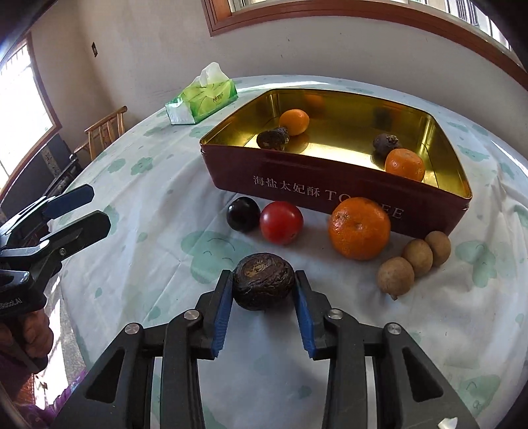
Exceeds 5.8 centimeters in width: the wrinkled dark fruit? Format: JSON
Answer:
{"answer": false}
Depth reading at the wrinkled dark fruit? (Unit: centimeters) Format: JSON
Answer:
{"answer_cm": 10.3}
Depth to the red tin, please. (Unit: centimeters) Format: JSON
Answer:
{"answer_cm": 15.2}
